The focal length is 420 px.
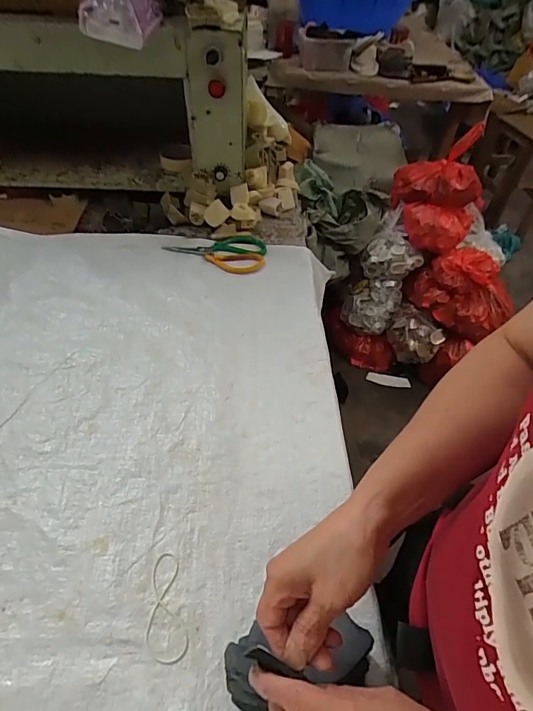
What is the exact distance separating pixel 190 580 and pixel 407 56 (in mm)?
2040

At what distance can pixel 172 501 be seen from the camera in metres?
0.504

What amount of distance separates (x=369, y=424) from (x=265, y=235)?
0.830m

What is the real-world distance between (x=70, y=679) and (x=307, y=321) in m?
0.535

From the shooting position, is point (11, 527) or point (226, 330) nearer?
point (11, 527)

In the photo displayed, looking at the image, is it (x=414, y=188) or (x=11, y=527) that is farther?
(x=414, y=188)

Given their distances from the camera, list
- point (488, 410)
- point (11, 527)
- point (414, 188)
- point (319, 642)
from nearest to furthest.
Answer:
point (319, 642)
point (488, 410)
point (11, 527)
point (414, 188)

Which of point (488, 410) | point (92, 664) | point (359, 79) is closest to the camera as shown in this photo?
point (488, 410)

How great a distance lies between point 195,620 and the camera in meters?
0.428

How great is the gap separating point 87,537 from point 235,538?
0.166 meters

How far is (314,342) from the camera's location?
678mm

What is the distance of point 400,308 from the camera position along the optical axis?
1.514 metres

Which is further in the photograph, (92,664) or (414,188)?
(414,188)

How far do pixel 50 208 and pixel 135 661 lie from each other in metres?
0.824

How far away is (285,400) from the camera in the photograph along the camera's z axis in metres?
0.608

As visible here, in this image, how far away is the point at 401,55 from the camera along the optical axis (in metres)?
1.722

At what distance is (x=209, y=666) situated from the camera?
405 millimetres

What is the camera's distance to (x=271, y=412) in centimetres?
59.4

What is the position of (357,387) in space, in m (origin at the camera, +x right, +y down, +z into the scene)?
(0.329, 0.116, 1.529)

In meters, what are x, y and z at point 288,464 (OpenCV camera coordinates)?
(0.028, 0.141, 0.547)

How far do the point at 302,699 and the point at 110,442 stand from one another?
0.377 metres

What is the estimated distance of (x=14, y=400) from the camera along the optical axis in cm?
58.3

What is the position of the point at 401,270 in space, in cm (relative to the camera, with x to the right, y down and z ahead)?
(46.3, -29.1, 145.6)
